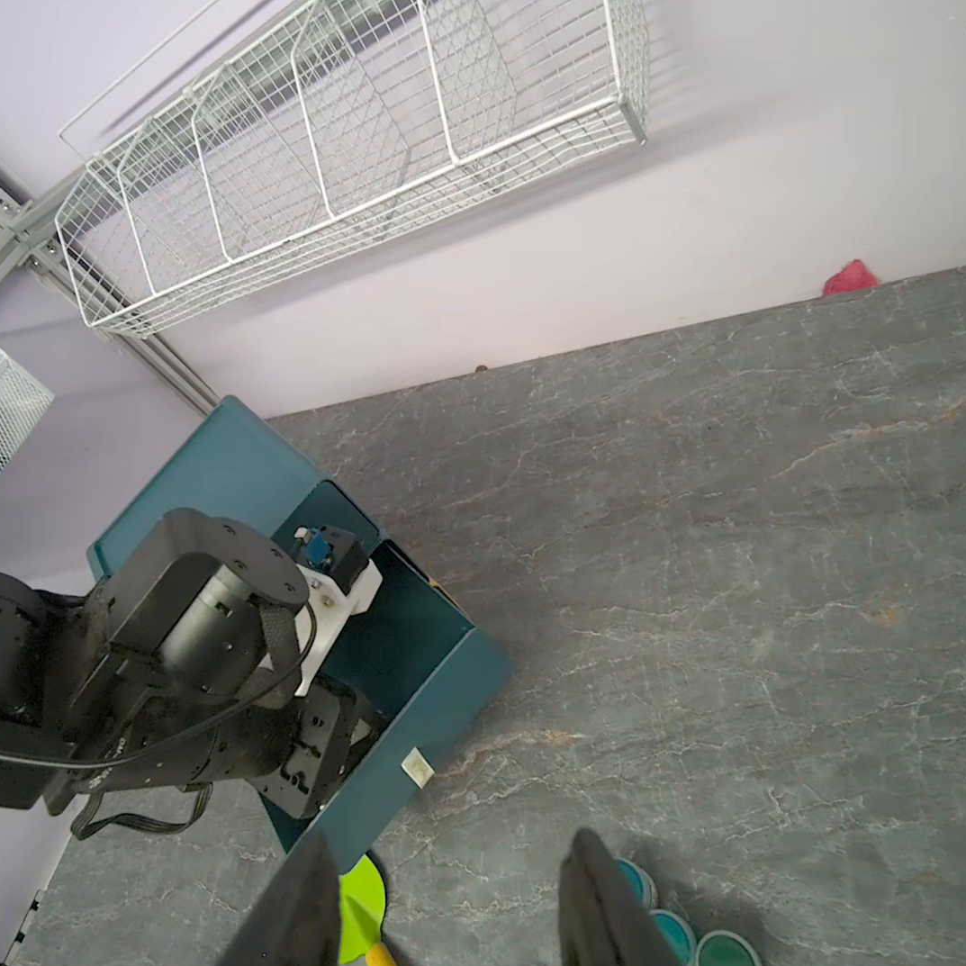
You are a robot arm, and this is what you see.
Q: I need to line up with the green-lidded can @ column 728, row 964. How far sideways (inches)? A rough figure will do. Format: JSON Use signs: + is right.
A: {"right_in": 6}
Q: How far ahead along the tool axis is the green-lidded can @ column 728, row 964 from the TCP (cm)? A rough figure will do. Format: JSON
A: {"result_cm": 14}
